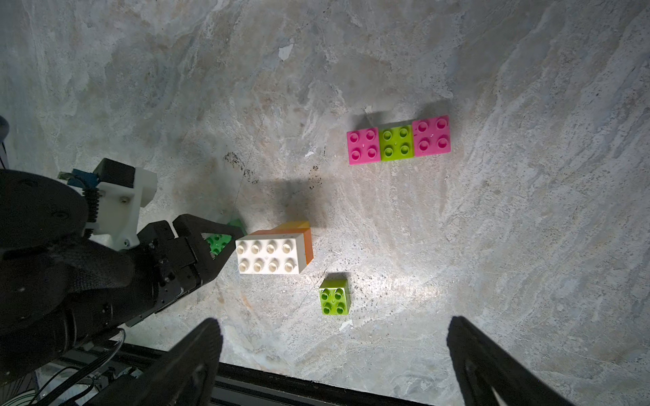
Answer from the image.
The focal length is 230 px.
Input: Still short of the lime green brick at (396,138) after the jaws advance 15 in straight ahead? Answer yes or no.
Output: No.
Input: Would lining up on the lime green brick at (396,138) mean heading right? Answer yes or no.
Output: Yes.
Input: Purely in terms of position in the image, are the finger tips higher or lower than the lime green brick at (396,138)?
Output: Lower.
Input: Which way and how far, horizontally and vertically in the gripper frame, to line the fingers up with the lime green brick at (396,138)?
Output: 2.6 in right and 1.3 in up.
